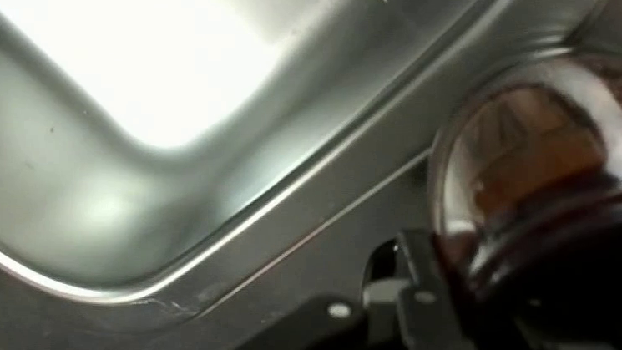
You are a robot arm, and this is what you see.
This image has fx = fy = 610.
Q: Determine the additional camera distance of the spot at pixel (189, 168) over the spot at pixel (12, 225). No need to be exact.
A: about 77 mm
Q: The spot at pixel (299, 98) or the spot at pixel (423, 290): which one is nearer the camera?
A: the spot at pixel (423, 290)
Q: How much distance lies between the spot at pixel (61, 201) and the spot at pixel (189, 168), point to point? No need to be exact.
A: about 86 mm
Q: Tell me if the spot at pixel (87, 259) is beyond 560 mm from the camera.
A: no
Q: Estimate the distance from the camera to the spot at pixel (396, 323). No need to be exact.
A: about 123 mm
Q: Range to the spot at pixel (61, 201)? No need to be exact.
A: about 381 mm
